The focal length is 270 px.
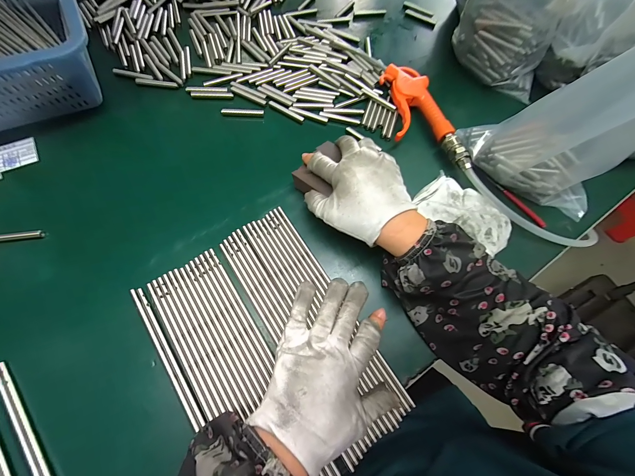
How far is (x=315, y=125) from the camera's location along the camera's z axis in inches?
14.83

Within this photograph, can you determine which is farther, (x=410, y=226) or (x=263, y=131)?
(x=263, y=131)

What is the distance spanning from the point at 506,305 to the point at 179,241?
1.107 ft

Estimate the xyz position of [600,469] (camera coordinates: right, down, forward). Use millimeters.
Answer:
(172, 141, 163)

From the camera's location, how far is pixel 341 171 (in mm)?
272

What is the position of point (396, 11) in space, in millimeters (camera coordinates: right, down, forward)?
(145, -417, 494)

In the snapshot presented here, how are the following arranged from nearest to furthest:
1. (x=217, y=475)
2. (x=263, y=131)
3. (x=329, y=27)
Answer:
(x=217, y=475), (x=263, y=131), (x=329, y=27)

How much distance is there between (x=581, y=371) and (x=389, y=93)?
0.386 metres

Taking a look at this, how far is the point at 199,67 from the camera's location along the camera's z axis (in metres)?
0.403

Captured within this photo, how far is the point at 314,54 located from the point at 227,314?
0.397 metres

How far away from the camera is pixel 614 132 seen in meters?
0.304

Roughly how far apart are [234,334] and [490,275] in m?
0.251

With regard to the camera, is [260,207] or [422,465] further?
[260,207]

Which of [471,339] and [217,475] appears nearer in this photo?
[217,475]

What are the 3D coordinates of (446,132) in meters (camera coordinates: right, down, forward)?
(0.171, -0.140, 0.354)

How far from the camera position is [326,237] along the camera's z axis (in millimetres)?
320

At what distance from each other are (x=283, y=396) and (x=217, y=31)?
20.74 inches

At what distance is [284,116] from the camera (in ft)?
1.241

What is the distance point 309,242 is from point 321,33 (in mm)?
360

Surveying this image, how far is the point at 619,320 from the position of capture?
1.038 m

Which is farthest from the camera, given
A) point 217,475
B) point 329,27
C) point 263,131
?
point 329,27

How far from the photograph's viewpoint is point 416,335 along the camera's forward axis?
0.283m

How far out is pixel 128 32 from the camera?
1.369 ft
